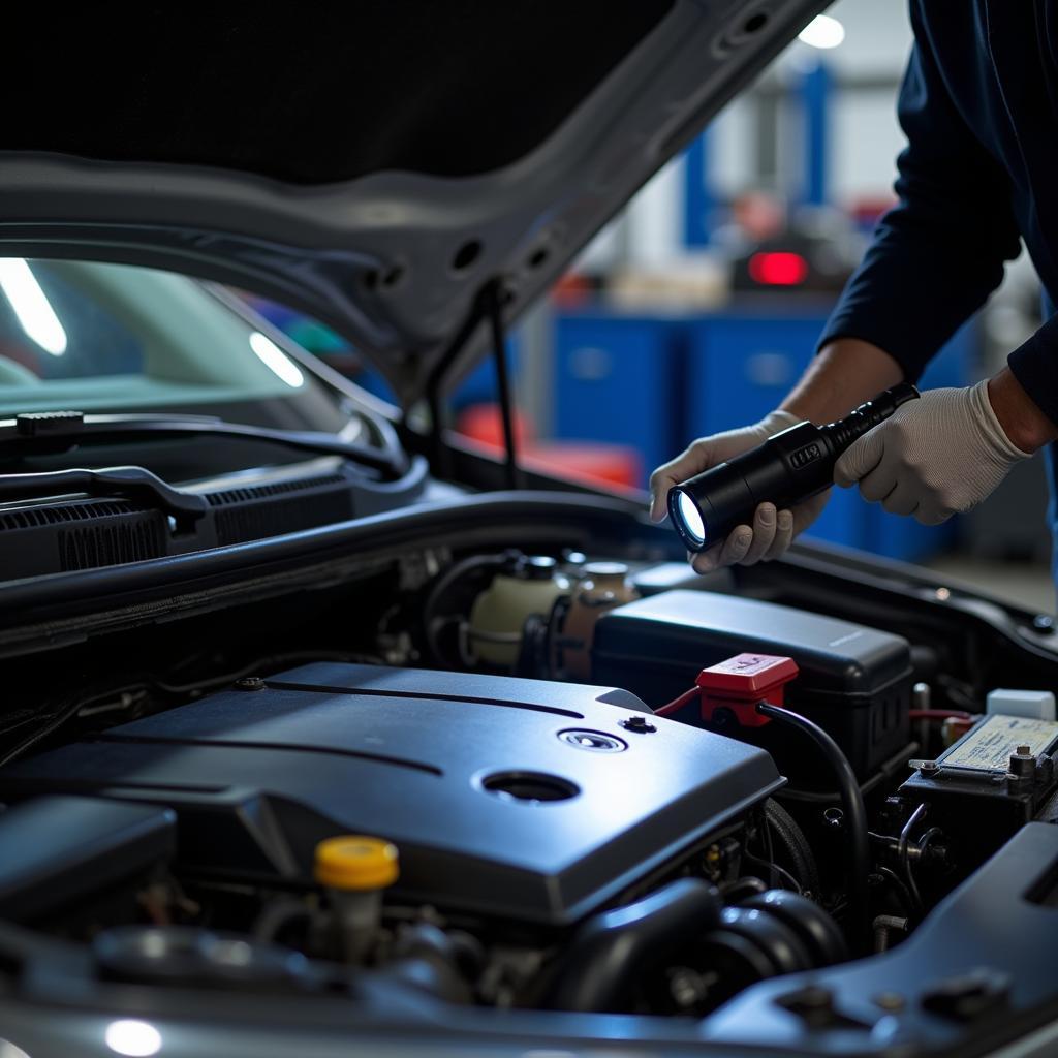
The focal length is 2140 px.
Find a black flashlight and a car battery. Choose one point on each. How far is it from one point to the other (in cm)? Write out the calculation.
Black flashlight: pixel (773, 473), depth: about 173.6 cm
Car battery: pixel (739, 625), depth: about 176.5 cm
Offset across the image: about 12.7 cm
Depth offset = 176.5 - 173.6 = 2.9 cm
Straight-line distance = sqrt(offset across the image^2 + depth offset^2) = sqrt(12.7^2 + 2.9^2) = 13.0 cm
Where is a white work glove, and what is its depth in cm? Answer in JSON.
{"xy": [931, 455], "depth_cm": 174.2}
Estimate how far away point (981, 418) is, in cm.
174.5
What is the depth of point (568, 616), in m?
1.84
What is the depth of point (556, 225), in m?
2.19
